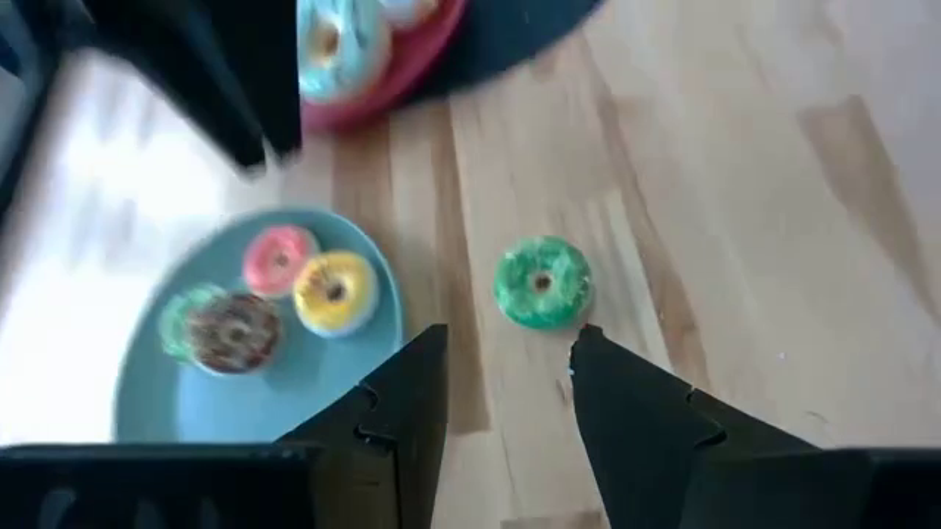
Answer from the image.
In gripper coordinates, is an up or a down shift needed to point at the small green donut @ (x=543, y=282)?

down

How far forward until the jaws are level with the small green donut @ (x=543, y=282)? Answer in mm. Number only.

124

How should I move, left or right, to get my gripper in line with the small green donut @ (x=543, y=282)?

right

